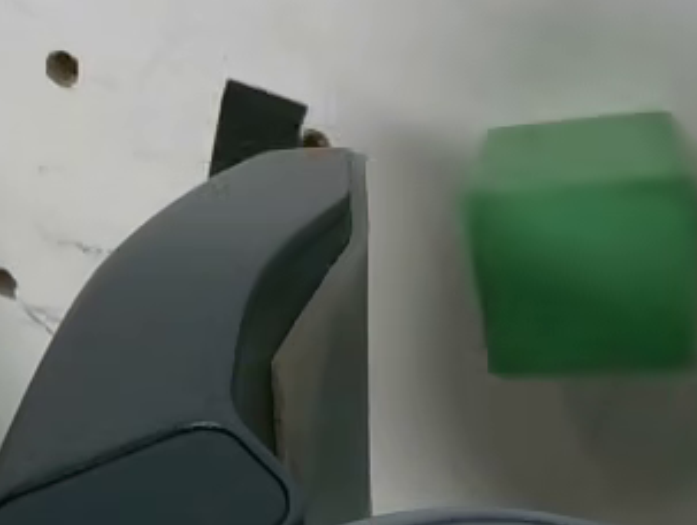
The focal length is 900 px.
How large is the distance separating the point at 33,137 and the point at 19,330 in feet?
0.20

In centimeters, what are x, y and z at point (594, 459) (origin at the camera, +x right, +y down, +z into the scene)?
(6.4, 5.1, 23.3)

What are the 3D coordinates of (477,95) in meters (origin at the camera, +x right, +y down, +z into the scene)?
(0.028, -0.037, 0.199)

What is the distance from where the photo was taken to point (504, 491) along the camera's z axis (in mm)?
244

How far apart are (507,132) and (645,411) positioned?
0.271 ft

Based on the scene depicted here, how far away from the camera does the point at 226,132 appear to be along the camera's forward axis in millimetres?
215

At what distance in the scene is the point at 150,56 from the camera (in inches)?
8.31

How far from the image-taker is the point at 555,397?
0.23 meters

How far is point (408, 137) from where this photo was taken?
206 millimetres

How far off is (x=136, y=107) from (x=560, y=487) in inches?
5.79

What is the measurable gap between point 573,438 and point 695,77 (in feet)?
0.32

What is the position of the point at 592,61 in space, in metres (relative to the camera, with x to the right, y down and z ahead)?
(0.051, -0.042, 0.190)

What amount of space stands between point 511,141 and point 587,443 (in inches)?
3.58

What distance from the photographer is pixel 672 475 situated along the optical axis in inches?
9.06

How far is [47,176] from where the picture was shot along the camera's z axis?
23.1 cm

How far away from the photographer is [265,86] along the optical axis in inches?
8.19

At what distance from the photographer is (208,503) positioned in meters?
0.07
